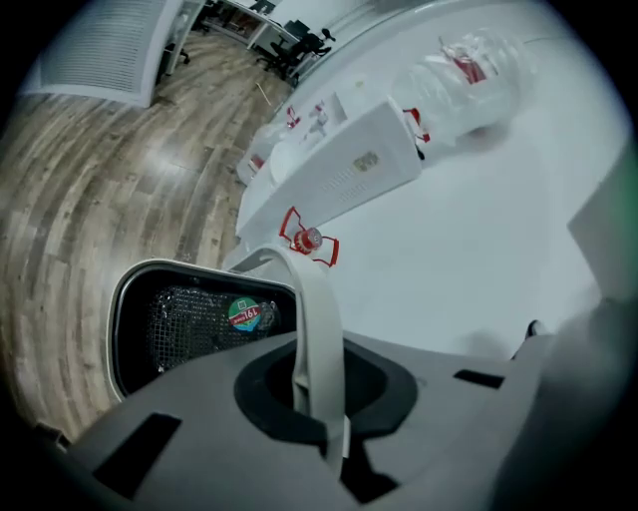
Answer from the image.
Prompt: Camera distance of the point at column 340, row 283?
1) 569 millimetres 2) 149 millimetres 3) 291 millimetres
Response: 1)

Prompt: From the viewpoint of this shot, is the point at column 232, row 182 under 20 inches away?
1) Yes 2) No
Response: 2)

